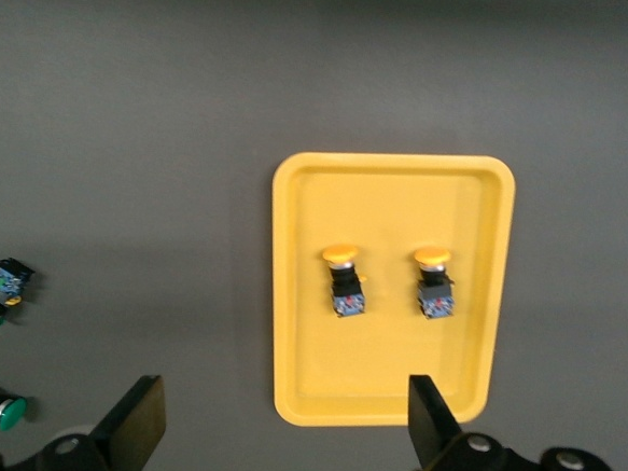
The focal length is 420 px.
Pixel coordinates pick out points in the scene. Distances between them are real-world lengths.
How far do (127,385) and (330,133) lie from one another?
405 mm

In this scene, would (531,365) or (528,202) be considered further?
(531,365)

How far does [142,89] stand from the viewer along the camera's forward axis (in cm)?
45.0

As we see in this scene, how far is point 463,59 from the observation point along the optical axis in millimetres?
460

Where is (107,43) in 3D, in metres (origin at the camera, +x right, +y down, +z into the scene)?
(-0.220, -0.204, 0.439)

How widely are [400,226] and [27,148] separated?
433 mm

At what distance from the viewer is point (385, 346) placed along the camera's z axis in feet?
1.729

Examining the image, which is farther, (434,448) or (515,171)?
(515,171)

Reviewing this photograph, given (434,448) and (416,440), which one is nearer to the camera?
(434,448)

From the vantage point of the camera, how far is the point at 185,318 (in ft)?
1.669

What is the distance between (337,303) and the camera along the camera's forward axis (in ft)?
1.575

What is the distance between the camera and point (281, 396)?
0.505 metres

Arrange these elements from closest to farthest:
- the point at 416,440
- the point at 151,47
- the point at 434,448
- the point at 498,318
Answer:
the point at 434,448, the point at 416,440, the point at 151,47, the point at 498,318

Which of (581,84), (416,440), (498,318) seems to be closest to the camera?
(416,440)

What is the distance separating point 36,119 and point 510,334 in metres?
0.619

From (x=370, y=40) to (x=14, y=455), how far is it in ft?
2.257

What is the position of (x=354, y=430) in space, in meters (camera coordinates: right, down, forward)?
(0.055, 0.262, 0.554)

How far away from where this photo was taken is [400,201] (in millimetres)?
487

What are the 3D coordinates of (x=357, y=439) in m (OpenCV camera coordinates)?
(0.058, 0.276, 0.558)

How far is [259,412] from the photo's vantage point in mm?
541

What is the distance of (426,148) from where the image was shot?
47.8 cm

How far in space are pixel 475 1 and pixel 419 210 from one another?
0.753ft

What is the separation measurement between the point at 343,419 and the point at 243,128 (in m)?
0.374
